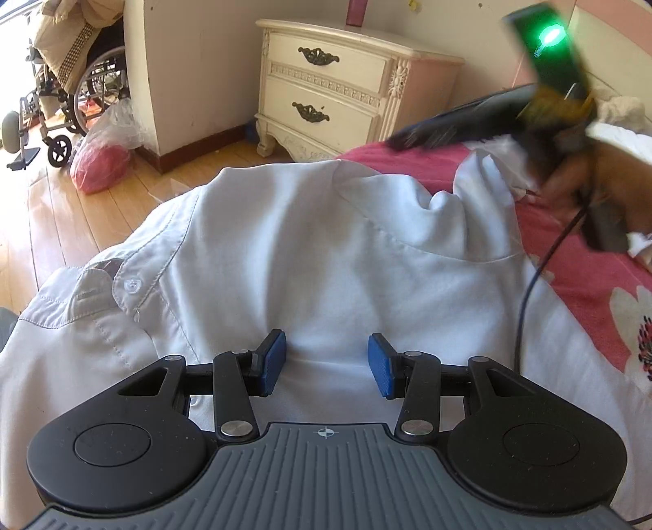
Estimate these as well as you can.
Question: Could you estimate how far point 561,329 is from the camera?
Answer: 16.3 centimeters

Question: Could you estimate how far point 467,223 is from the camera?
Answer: 20.6 centimeters

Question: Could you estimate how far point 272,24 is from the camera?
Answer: 71.1 centimeters

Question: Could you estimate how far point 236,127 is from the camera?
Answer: 115.4 centimeters

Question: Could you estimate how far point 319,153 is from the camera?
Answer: 92.7 centimeters

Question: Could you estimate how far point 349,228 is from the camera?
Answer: 19.0 centimeters

